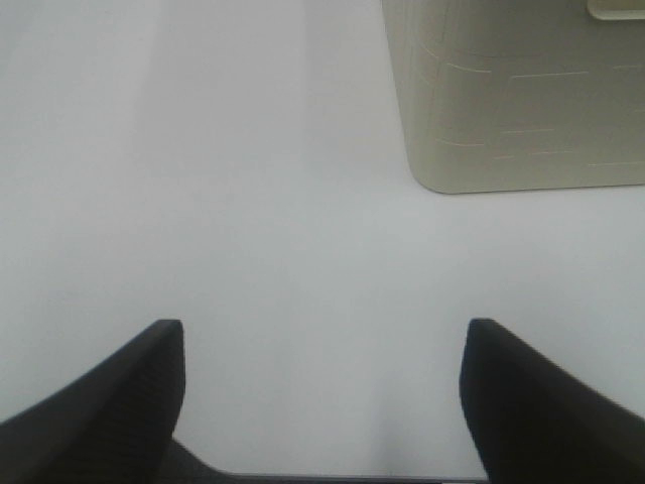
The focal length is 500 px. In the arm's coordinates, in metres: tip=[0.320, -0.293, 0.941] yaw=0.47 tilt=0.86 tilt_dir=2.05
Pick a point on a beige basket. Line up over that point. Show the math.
Beige basket: at (514, 91)
Going straight down, the gripper lands at: (317, 444)
Gap right in the image ≈ 0.121 m
Gap up in the image ≈ 0.192 m
Image right, in the arm's axes = (cos(yaw), sin(yaw)) = (cos(0.47), sin(0.47)) = (0.892, 0.453)
Image up, in the arm's axes = (-sin(yaw), cos(yaw)) = (-0.453, 0.892)
Move = gap right × image right + gap up × image up = 0.121 × (0.892, 0.453) + 0.192 × (-0.453, 0.892) = (0.021, 0.226) m
New position = tip + move = (0.320, -0.293) + (0.021, 0.226) = (0.341, -0.067) m
Length of the move = √(0.021² + 0.226²) = 0.227 m
Already lined up (within 0.02 m)? 0.227 ≥ 0.02, so no
